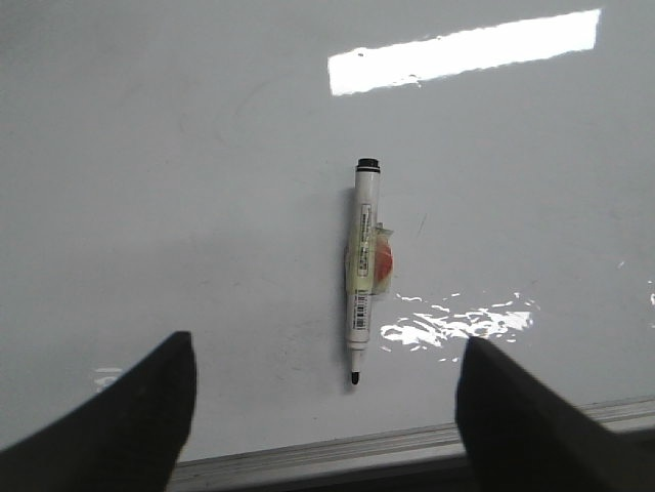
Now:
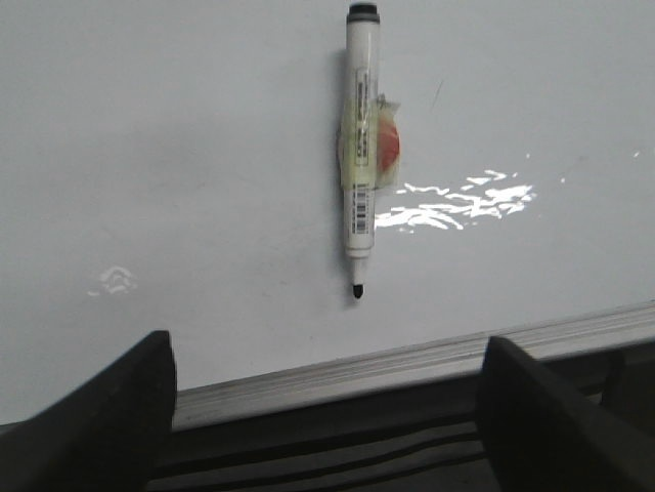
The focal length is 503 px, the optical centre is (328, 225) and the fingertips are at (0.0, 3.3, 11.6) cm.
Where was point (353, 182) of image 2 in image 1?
[355, 288]
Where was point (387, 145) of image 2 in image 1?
[382, 261]
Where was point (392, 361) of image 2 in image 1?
[381, 443]
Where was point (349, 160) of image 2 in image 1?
[353, 271]
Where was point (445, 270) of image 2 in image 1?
[427, 365]
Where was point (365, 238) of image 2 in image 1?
[363, 333]
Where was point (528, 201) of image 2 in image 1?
[493, 313]
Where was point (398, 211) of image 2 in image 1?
[390, 314]
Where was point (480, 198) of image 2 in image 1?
[455, 308]
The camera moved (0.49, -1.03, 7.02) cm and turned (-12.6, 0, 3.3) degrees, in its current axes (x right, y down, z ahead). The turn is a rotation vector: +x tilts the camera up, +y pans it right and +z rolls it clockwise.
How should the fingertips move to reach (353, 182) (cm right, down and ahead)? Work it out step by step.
Match in image 1: (355, 288)
Lens distortion: small
Corrected for the turn = (355, 288) rotated by (12.6, 0, -3.3) degrees = (355, 175)
Parallax in y = 175 − 182 = -7 px, too small to triangulate
Depth ≈ 23.4 cm
Right of the camera = (x − centre x) × depth ÷ focal length = (353 − 328) × 23.4 ÷ 503 = 1.2 cm
Down from the camera = (y − centre y) × depth ÷ focal length = (182 − 225) × 23.4 ÷ 503 = -2.0 cm
Offset = (right, down, depth) − fingertips = (1.2, -2.0, 23.4) − (0.0, 3.3, 11.6) = (1.2, -5.3, 11.8) cm
Between the fingers? no
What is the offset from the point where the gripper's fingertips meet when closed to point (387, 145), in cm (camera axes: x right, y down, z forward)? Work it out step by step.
Match in image 1: (382, 261)
Lens distortion: small
Corrected for the turn = (382, 261) rotated by (12.6, 0, -3.3) degrees = (381, 147)
Parallax in x = 381 − 387 = -6 px, too small to triangulate
Depth ≈ 24.2 cm
Right of the camera = (x − centre x) × depth ÷ focal length = (387 − 328) × 24.2 ÷ 503 = 2.8 cm
Down from the camera = (y − centre y) × depth ÷ focal length = (145 − 225) × 24.2 ÷ 503 = -3.8 cm
Offset = (right, down, depth) − fingertips = (2.8, -3.8, 24.2) − (0.0, 3.3, 11.6) = (2.8, -7.1, 12.6) cm
Between the fingers? no
